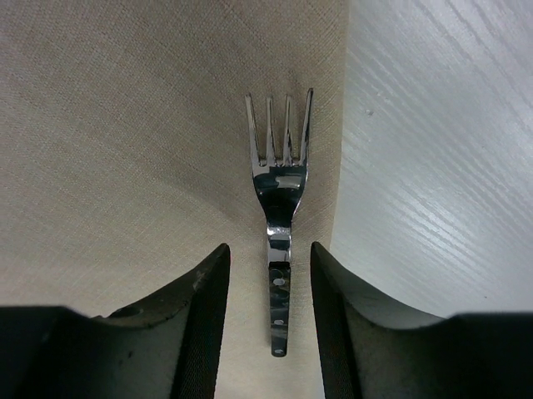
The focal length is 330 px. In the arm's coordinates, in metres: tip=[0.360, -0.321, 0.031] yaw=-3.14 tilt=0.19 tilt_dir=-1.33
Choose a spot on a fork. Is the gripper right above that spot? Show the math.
Fork: at (280, 179)
Where the gripper would land: (267, 234)
Offset right in the picture ≈ 0.006 m
Offset up in the picture ≈ 0.031 m
Picture right, in the arm's axes = (cos(yaw), sin(yaw)) = (cos(-3.14), sin(-3.14)) = (-1.000, -0.002)
Picture up, in the arm's axes = (-sin(yaw), cos(yaw)) = (0.002, -1.000)
Move = offset right · picture right + offset up · picture up = 0.006 · (-1.000, -0.002) + 0.031 · (0.002, -1.000) = (-0.006, -0.031) m
New position = tip + move = (0.360, -0.321) + (-0.006, -0.031) = (0.354, -0.352) m
Distance to move = √((-0.006)² + (-0.031)²) = 0.032 m
Lined up (within 0.02 m)? 0.032 ≥ 0.02, so no
